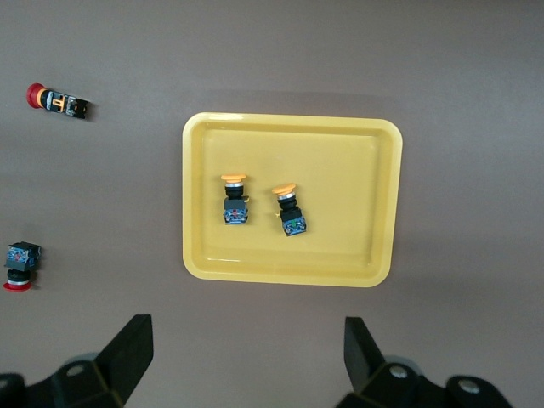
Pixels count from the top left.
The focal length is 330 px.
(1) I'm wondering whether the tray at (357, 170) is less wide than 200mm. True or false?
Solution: false
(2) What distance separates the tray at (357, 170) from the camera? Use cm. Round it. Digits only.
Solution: 53
